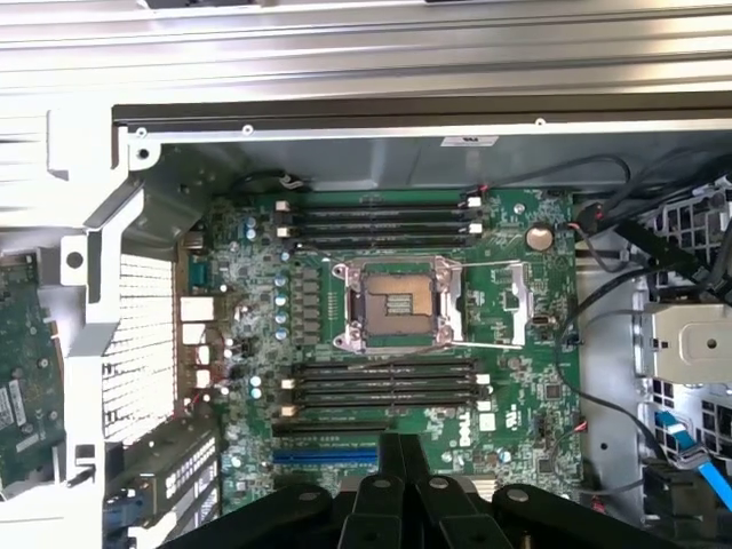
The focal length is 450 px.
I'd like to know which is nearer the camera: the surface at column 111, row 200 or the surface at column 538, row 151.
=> surface at column 111, row 200
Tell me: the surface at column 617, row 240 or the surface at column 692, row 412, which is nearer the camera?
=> surface at column 692, row 412
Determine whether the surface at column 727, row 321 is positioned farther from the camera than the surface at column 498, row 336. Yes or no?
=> no
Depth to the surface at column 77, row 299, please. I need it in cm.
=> 37.2
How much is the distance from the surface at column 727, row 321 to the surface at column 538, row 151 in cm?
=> 15.9
